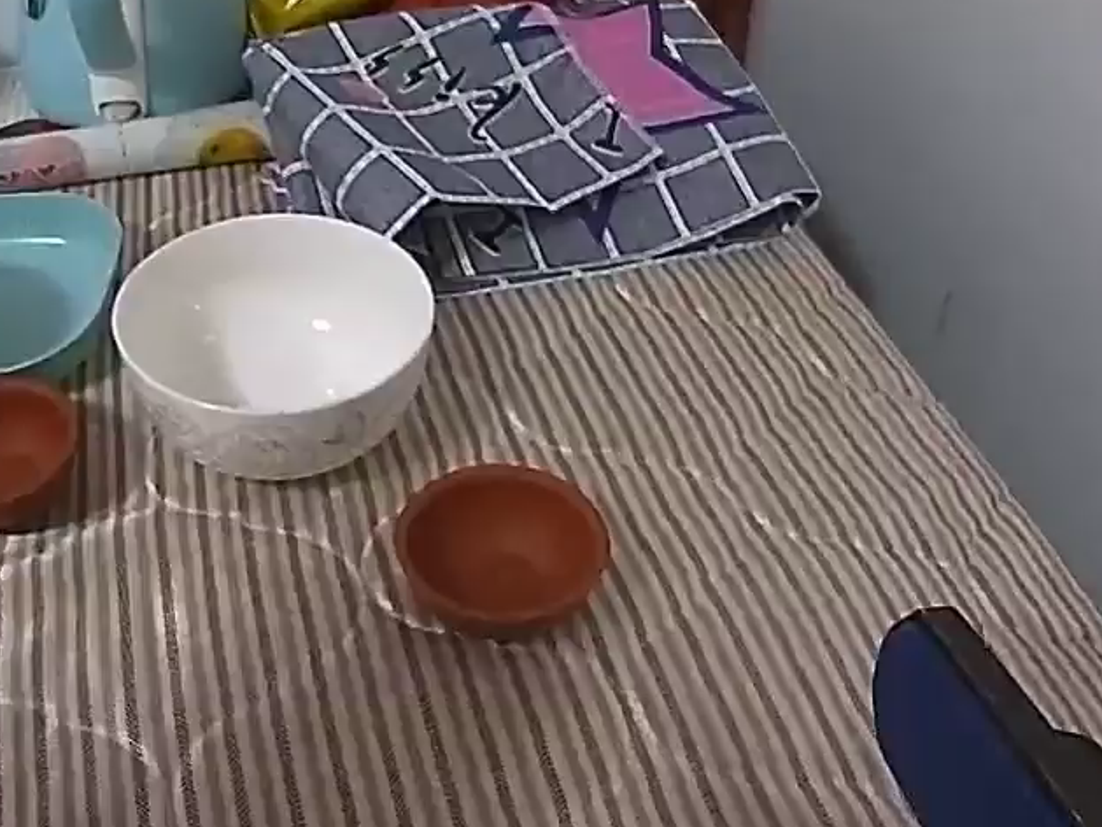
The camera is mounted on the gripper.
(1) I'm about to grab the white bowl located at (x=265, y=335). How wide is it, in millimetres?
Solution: 119 millimeters
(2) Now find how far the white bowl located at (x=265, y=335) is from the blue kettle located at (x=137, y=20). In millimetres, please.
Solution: 237 millimeters
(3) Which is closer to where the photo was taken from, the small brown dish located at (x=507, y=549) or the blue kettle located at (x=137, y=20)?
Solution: the small brown dish
